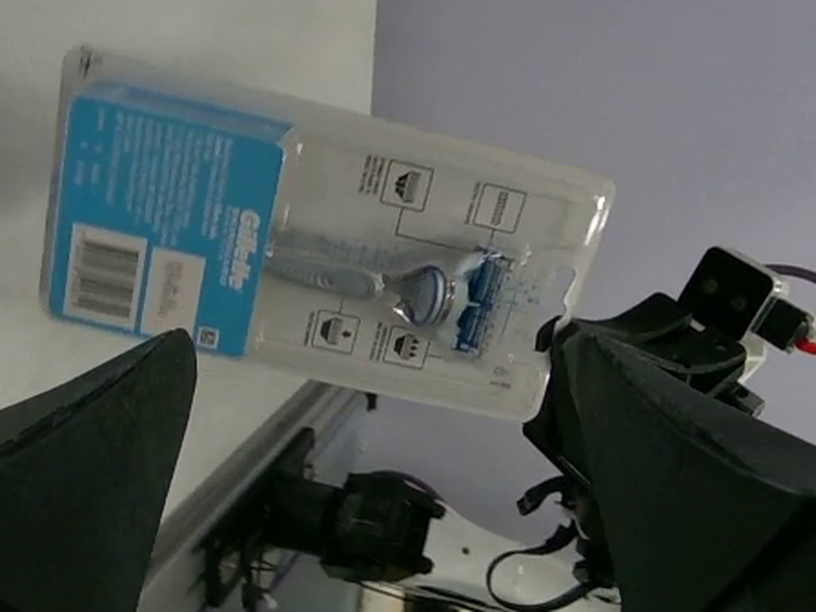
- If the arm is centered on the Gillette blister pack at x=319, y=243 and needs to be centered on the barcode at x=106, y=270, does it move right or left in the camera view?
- left
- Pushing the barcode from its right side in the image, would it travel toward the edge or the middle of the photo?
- the edge
